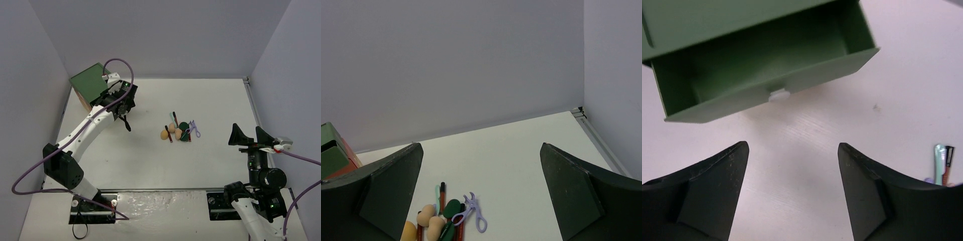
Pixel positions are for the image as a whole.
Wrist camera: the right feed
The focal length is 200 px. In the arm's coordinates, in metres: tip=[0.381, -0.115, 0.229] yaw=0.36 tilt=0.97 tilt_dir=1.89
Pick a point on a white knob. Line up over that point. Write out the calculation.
White knob: pixel (778, 95)
Spot straight below the gripper: (791, 142)
Gap right in the image ≈ -0.015 m
Gap up in the image ≈ 0.049 m
Image right, in the arm's axes = (cos(yaw), sin(yaw)) = (cos(0.36), sin(0.36)) = (0.936, 0.352)
Image up, in the arm's axes = (-sin(yaw), cos(yaw)) = (-0.352, 0.936)
Move = gap right × image right + gap up × image up = -0.015 × (0.936, 0.352) + 0.049 × (-0.352, 0.936) = (-0.031, 0.041) m
Target = tip + move = (0.381, -0.115) + (-0.031, 0.041) = (0.350, -0.074) m
Length of the move = √((-0.031)² + 0.041²) = 0.051 m
Lined up already (within 0.02 m)? 0.051 ≥ 0.02, so no
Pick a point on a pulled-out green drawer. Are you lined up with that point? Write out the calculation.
Pulled-out green drawer: pixel (767, 95)
Spot straight below the gripper: (791, 142)
Gap right in the image ≈ -0.026 m
Gap up in the image ≈ 0.049 m
Image right, in the arm's axes = (cos(yaw), sin(yaw)) = (cos(0.36), sin(0.36)) = (0.936, 0.352)
Image up, in the arm's axes = (-sin(yaw), cos(yaw)) = (-0.352, 0.936)
Move = gap right × image right + gap up × image up = -0.026 × (0.936, 0.352) + 0.049 × (-0.352, 0.936) = (-0.042, 0.037) m
Target = tip + move = (0.381, -0.115) + (-0.042, 0.037) = (0.339, -0.078) m
Length of the move = √((-0.042)² + 0.037²) = 0.056 m
Lined up (within 0.02 m)? 0.056 ≥ 0.02, so no
